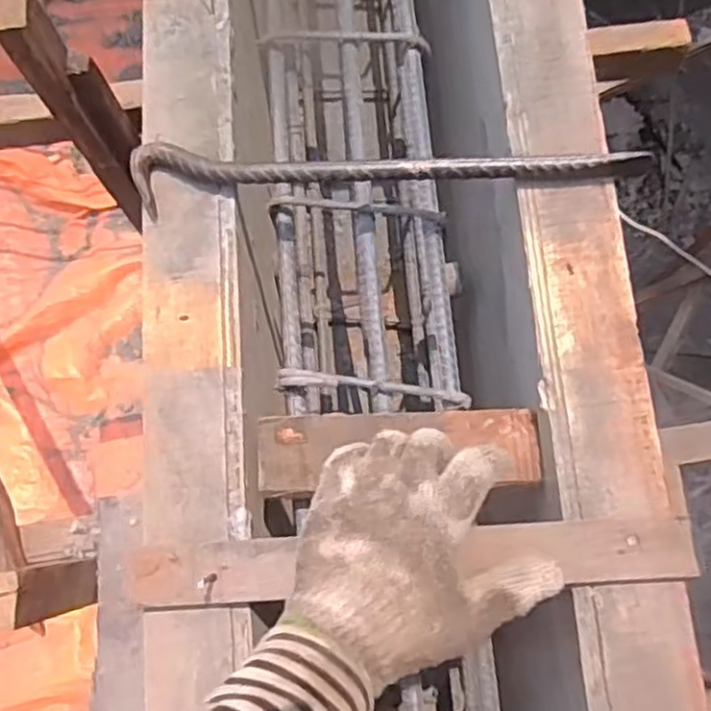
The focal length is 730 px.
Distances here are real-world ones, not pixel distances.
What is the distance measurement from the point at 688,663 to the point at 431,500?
0.21m

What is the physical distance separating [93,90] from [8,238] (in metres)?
1.34

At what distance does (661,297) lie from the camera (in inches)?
102.41

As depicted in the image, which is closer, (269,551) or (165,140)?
(269,551)

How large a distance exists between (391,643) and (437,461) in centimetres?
10.1

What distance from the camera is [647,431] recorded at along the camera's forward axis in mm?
491

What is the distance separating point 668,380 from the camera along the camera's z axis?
2578 millimetres

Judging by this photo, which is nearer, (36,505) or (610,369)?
(610,369)

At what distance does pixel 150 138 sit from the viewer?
0.56 m

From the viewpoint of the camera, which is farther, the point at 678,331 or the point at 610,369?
the point at 678,331

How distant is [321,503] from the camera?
42.1cm

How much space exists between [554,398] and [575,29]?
0.29 metres

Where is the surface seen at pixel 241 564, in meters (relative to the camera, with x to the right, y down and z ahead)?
(-0.074, 0.136, 0.471)

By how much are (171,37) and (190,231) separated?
16.8 cm

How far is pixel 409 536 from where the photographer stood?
38.9 centimetres

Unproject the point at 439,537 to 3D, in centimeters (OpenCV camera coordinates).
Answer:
(4.5, 9.7, 38.8)

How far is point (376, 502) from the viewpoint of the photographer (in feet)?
1.31

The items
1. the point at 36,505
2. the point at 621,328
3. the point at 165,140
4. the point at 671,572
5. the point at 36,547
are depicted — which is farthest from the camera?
the point at 36,505

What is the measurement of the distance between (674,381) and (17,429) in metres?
2.13

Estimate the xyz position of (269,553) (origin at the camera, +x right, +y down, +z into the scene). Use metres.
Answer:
(-0.056, 0.129, 0.474)

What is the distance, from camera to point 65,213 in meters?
2.15

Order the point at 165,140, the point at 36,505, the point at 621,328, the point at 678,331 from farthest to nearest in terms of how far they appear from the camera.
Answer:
the point at 678,331
the point at 36,505
the point at 165,140
the point at 621,328

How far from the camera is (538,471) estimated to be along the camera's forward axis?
0.52m
